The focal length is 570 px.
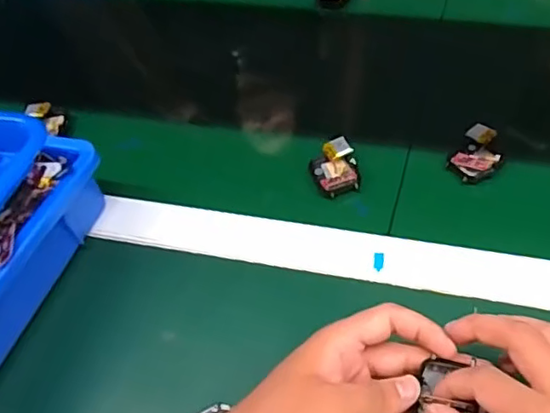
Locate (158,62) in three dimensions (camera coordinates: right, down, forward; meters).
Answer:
(-0.242, -0.319, 1.310)

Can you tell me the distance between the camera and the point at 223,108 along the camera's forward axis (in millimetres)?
1403

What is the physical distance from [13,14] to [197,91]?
0.368 meters

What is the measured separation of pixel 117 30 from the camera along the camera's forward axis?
1.274 m

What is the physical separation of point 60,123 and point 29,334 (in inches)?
8.81

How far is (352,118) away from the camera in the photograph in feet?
4.008

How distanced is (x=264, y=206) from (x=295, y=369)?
18.9 cm

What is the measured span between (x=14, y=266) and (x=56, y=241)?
4.0 cm

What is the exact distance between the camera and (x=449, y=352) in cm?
31.7

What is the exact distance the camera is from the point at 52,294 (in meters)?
0.469

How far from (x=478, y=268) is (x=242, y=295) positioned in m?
0.177

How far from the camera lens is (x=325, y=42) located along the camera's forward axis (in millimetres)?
1189

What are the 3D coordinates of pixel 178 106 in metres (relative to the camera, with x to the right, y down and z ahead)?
(-0.204, -0.229, 1.336)

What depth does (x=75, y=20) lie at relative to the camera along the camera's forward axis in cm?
124.3

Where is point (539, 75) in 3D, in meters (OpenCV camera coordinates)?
(0.519, -0.257, 1.035)

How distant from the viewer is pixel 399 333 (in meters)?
0.328

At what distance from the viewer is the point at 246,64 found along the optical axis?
55.20 inches

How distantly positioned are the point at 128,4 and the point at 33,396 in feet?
3.269
